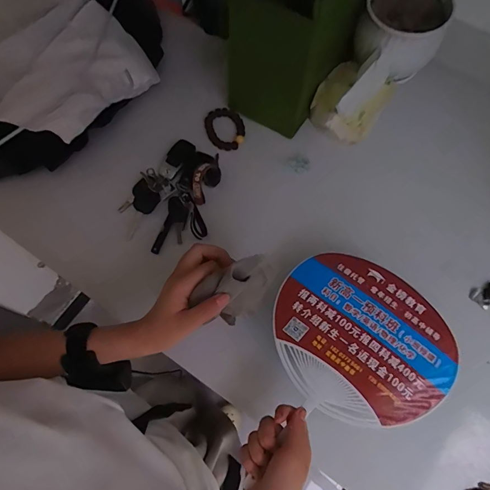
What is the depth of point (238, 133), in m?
0.615
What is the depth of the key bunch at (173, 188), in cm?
57.3
